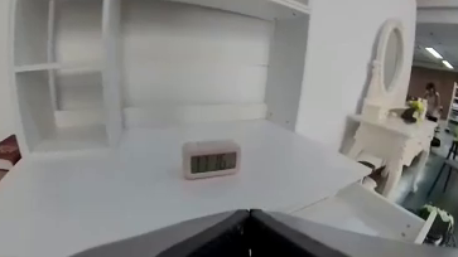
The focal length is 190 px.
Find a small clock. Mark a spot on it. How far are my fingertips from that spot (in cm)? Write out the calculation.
Where the fingertips would meet: at (257, 208), depth ~ 11.0 cm
Small clock: at (203, 158), depth ~ 41.8 cm
Ahead = object depth - fingertip depth = 41.8 - 11.0 = 30.8 cm
Right of the fingertips ~ -10.0 cm
Down from the fingertips ~ 3.0 cm
Straight-line distance = sqrt(ahead**2 + right**2 + down**2) = sqrt(30.8**2 + (-10.0)**2 + 3.0**2) = 32.5 cm
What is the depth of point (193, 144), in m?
0.431
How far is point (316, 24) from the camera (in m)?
0.979
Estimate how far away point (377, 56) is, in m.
1.269
